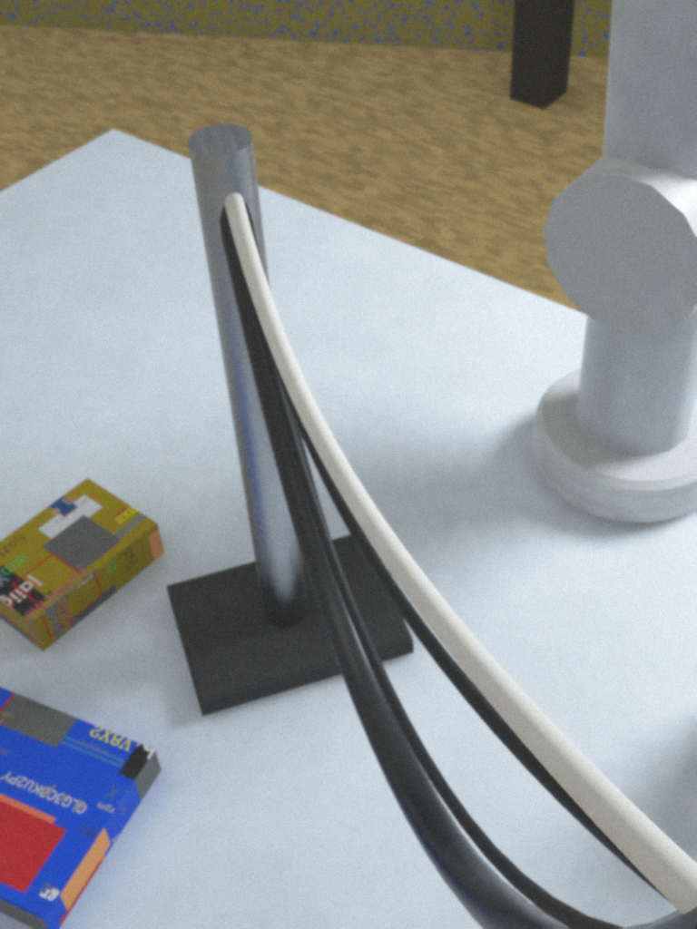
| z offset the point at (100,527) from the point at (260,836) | 0.116 m. |
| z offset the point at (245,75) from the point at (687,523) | 2.420 m. |
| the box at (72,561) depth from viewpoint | 0.660 m. |
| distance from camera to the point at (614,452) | 0.691 m. |
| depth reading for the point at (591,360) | 0.667 m. |
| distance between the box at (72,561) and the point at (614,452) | 0.324 m. |
